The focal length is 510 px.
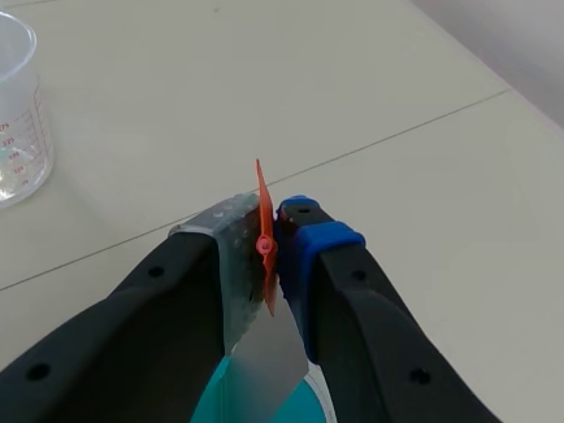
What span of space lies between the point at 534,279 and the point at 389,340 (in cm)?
30.4

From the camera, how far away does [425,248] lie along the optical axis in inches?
13.23

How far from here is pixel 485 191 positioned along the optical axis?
374 millimetres

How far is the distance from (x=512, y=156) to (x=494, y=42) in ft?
0.905

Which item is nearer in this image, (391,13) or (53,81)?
(53,81)

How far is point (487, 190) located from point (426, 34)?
0.199 metres

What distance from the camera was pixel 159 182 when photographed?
34.3 cm

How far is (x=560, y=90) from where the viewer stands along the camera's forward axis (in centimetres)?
55.7

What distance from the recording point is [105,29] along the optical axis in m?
0.429

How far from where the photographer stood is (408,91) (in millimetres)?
434

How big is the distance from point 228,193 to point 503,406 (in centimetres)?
21.2

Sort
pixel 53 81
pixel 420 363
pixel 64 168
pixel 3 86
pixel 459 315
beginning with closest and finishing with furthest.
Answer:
pixel 420 363 → pixel 3 86 → pixel 459 315 → pixel 64 168 → pixel 53 81

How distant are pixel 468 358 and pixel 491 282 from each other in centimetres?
6.0

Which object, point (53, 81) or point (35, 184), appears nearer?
point (35, 184)

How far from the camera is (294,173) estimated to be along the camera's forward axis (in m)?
0.362

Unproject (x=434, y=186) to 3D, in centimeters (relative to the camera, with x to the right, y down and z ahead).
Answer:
(11.3, -1.9, 37.0)

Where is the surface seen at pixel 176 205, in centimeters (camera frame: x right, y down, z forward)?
(-6.7, -0.4, 33.3)

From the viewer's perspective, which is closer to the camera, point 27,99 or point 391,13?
point 27,99

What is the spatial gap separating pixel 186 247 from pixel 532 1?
591mm

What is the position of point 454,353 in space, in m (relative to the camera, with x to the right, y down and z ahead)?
(0.101, 0.084, 0.293)

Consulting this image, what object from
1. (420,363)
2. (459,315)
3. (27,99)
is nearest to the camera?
(420,363)

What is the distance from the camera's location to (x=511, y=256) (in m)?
0.340

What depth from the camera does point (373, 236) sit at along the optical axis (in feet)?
1.106
